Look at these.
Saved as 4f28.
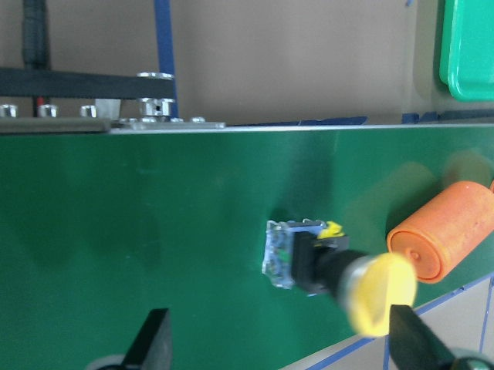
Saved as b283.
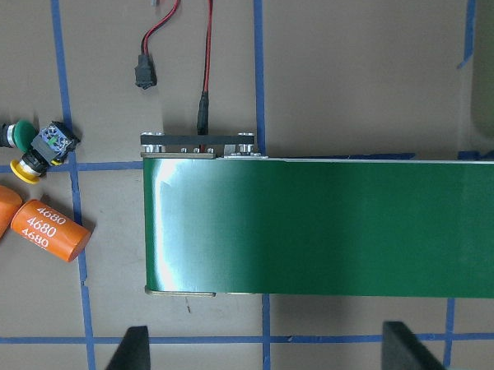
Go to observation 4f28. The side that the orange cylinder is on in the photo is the right.
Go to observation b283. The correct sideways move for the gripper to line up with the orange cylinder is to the left.
